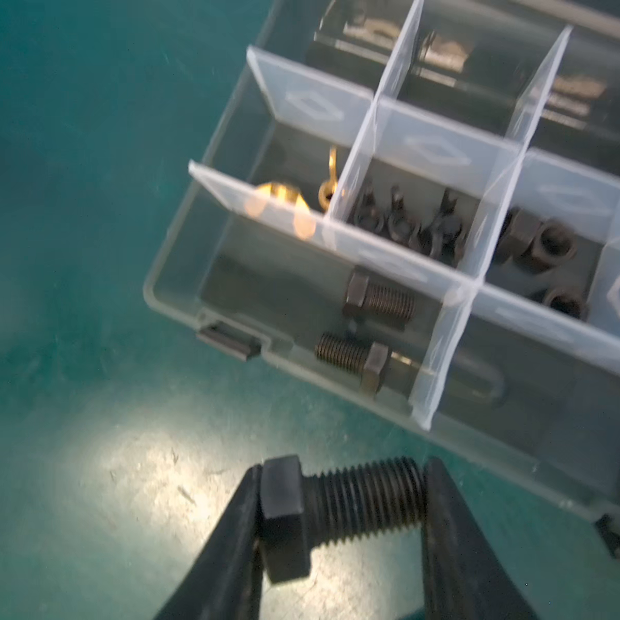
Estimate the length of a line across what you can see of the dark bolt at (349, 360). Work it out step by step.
True size: about 4.1 cm
Edge pixels: (314, 349), (384, 372)
Size in pixels = sqrt((384 - 314)^2 + (372 - 349)^2) = 74 px
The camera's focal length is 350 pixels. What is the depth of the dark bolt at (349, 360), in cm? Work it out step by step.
Distance = focal length * true size / size in pixels = 350 * 4.1 / 74 = 19.4 cm
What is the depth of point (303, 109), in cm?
20.1
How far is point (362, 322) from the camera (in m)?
0.21
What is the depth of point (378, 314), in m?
0.20
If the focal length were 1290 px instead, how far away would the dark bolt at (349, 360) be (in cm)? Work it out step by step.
Distance = focal length * true size / size in pixels = 1290 * 4.1 / 74 = 71.5 cm
